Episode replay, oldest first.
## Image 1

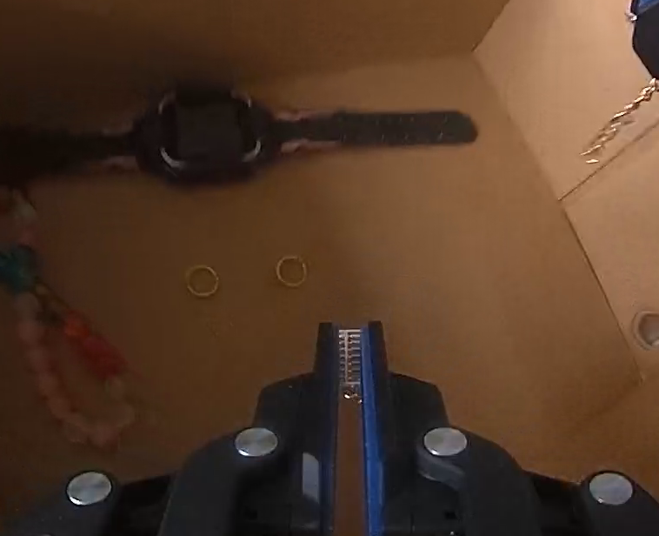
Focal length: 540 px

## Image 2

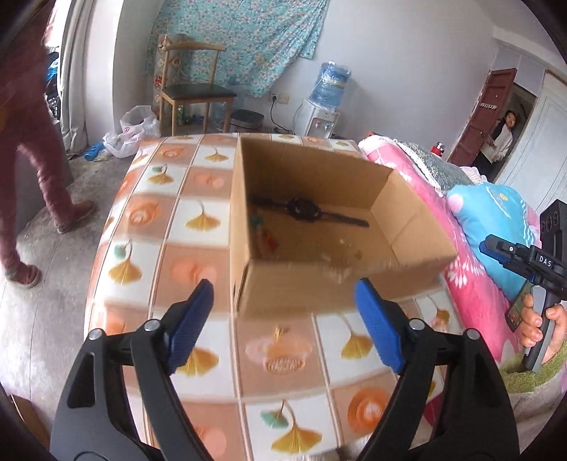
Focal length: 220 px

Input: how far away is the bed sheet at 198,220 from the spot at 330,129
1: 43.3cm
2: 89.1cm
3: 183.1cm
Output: 3
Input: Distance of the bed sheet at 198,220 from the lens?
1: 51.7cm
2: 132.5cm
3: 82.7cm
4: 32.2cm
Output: 4
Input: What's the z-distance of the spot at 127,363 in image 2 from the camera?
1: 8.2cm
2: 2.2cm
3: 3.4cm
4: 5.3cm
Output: 4
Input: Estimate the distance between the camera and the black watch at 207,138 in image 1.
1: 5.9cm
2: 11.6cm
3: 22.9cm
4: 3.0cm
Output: 3
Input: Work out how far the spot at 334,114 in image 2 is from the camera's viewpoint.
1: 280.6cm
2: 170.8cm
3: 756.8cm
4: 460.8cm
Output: 2
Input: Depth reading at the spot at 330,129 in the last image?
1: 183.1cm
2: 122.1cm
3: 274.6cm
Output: 1
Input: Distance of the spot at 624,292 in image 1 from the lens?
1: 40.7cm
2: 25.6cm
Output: 2
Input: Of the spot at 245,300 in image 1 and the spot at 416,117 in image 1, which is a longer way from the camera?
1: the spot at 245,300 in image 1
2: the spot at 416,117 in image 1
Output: 2
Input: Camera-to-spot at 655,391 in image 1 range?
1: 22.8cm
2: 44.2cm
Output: 1
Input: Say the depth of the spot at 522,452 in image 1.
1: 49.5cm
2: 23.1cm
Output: 2
